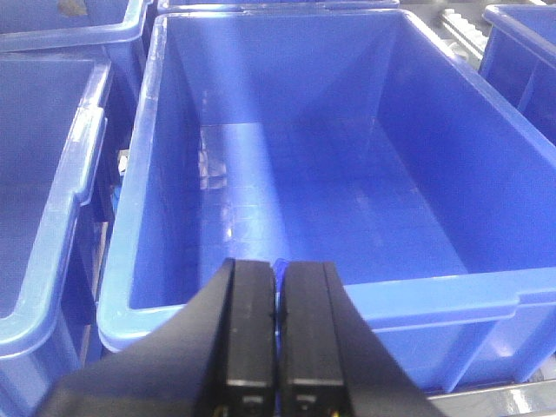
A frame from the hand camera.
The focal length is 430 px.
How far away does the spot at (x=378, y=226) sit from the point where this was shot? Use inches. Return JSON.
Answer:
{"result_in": 20.5}
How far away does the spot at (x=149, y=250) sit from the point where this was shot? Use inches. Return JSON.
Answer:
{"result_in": 12.1}
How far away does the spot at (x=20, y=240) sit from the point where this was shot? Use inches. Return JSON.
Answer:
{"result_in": 19.5}
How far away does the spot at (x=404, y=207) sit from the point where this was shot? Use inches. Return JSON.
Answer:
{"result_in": 21.3}
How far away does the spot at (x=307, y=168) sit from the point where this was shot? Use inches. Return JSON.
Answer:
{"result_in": 23.6}
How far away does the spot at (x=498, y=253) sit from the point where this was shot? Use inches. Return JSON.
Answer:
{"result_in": 16.4}
